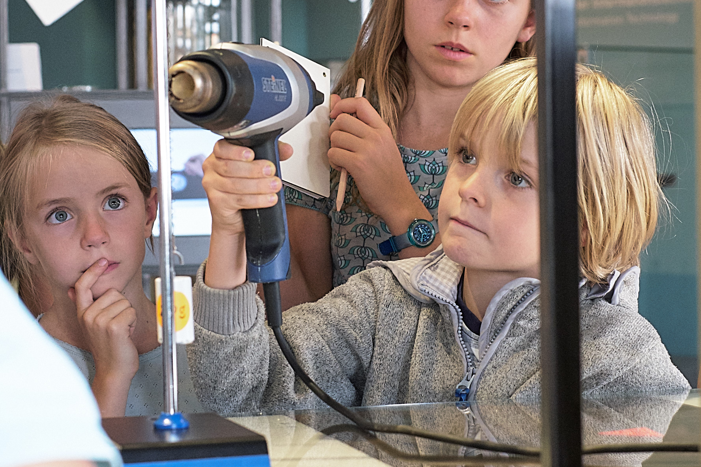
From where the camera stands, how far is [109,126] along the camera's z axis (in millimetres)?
1569

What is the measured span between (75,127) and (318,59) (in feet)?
9.80

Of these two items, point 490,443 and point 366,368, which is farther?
point 366,368

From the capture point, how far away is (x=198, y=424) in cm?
72

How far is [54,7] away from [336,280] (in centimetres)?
167

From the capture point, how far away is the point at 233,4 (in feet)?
9.56

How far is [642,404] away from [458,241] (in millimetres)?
268

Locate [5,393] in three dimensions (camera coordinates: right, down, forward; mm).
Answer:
(-119, 55, 361)

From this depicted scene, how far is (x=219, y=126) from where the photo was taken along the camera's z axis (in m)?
0.87

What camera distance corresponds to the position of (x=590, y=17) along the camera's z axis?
2.21 ft

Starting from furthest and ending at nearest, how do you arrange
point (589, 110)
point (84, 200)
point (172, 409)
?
1. point (84, 200)
2. point (589, 110)
3. point (172, 409)

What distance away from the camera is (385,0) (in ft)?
5.04

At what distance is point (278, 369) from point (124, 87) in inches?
75.2

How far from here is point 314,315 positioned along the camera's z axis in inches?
47.1

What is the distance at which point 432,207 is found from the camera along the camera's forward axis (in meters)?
1.50

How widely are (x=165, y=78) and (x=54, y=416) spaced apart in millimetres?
379

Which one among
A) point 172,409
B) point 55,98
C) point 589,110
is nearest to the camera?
point 172,409

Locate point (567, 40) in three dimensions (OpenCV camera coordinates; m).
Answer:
(0.12, -0.11, 0.58)

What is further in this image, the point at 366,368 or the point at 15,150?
the point at 15,150

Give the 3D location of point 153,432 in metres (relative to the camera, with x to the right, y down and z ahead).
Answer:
(-0.13, 0.13, 0.69)

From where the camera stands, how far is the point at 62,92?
2644 millimetres

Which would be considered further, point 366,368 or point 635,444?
point 366,368

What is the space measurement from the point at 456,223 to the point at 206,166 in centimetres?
30
